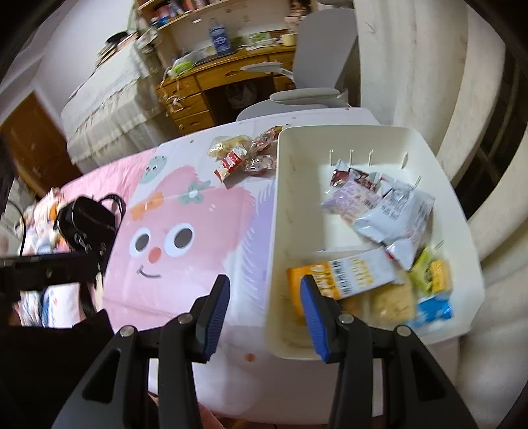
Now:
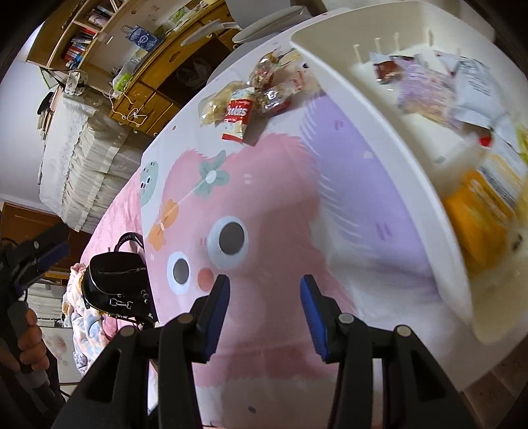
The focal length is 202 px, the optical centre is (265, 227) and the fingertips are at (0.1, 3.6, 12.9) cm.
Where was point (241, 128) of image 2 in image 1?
[225, 174]
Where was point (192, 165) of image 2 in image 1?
[187, 178]
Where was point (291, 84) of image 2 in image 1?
[269, 161]
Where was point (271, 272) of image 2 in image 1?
[193, 269]
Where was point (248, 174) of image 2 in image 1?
[214, 205]
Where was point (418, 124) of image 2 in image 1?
[335, 223]
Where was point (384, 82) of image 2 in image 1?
[333, 185]
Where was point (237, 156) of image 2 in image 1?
[215, 190]
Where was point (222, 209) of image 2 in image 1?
[188, 218]
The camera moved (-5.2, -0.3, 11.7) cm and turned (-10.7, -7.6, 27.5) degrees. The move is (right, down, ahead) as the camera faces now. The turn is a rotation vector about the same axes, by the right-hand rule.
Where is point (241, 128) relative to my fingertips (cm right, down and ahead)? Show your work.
In image 1: (225, 174)
Lens distortion: too large to triangulate
Depth by eye ≈ 23.6 cm
Right of the camera ≈ -3.1 cm
Down from the camera ≈ -12.8 cm
From the fingertips = (right, down, depth) - fingertips = (-3.1, -12.8, 23.6) - (0.1, 3.6, 12.9) = (-3.2, -16.4, 10.7) cm
Would the fingertips close on that exact spot? no
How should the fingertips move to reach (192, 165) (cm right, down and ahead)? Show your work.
In image 1: (187, 178)
Lens distortion: too large to triangulate
Depth by eye ≈ 31.8 cm
Right of the camera ≈ -12.4 cm
Down from the camera ≈ -10.7 cm
From the fingertips = (right, down, depth) - fingertips = (-12.4, -10.7, 31.8) - (0.1, 3.6, 12.9) = (-12.5, -14.3, 18.9) cm
Would the fingertips close on that exact spot? no
